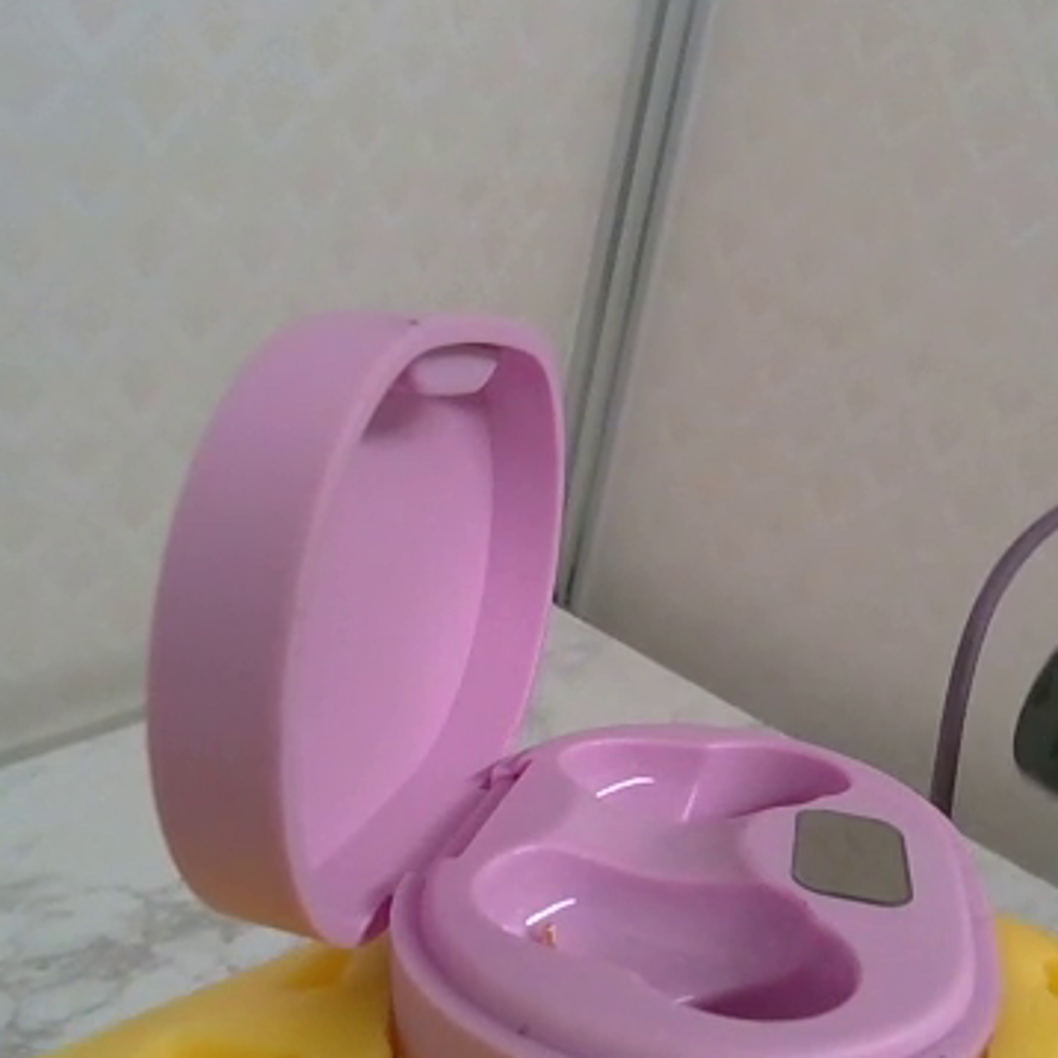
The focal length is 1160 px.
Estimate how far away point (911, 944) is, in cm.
7.2
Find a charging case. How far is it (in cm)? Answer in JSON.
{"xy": [690, 1012], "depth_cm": 6.3}
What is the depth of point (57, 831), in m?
0.569
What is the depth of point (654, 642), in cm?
96.4
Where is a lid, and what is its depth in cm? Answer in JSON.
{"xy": [350, 628], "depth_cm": 8.7}
